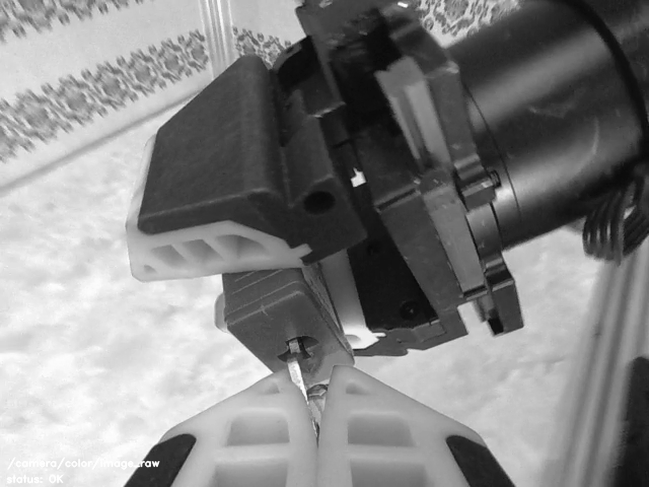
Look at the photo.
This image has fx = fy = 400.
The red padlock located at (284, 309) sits 9.0 cm from the camera.
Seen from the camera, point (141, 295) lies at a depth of 42.9 cm.
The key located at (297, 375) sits 8.9 cm from the camera.
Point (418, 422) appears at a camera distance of 6.8 cm.
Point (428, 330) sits 11.4 cm from the camera.
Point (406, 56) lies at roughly 6.9 cm from the camera.
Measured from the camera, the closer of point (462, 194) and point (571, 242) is point (462, 194).
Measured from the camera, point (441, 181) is 7.5 cm away.
